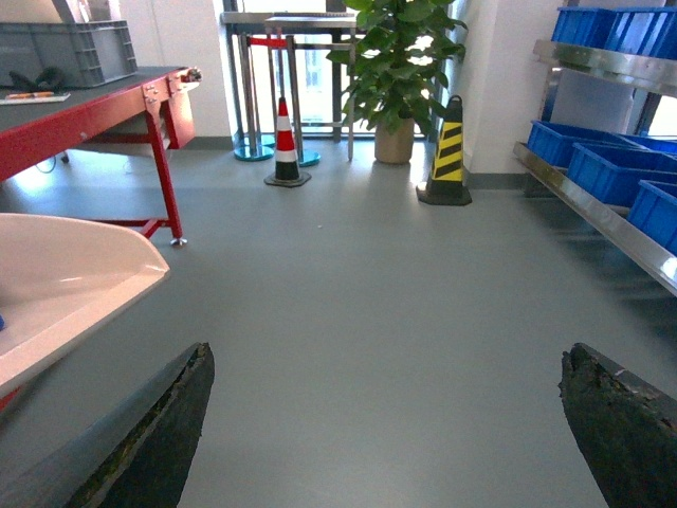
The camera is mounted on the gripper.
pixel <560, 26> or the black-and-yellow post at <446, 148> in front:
Pixel <560, 26>.
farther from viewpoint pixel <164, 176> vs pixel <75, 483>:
Pixel <164, 176>.
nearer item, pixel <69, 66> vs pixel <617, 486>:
Pixel <617, 486>.
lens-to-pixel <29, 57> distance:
169 cm.
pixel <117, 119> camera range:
165 cm.
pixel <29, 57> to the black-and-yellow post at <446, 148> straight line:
205 cm.
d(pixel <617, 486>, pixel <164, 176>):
222 cm.
